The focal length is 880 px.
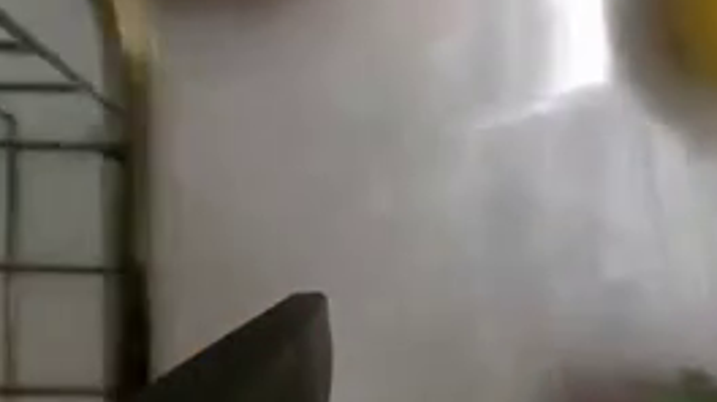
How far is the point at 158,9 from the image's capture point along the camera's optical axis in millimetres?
208

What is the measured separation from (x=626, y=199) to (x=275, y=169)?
8.4cm

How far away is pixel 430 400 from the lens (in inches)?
8.28

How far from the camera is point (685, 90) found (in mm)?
206

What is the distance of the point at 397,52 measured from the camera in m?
0.207

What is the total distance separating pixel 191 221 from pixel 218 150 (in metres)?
0.018

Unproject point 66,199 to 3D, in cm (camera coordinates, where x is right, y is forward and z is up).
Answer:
(-6.6, 21.0, 0.0)

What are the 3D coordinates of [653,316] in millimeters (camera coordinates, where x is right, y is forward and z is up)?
(72, 208, -28)

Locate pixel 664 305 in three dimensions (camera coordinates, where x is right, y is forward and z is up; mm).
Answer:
(75, 208, -26)

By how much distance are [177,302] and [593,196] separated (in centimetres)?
10.1

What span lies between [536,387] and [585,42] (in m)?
0.084

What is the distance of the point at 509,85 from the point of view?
0.207m

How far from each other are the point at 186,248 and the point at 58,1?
0.208 feet

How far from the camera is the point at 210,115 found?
8.21 inches

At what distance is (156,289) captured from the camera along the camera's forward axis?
0.690 feet

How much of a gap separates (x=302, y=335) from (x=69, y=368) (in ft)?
0.440

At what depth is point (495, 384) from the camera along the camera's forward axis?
21.0cm

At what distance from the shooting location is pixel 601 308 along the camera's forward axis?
20.8 cm
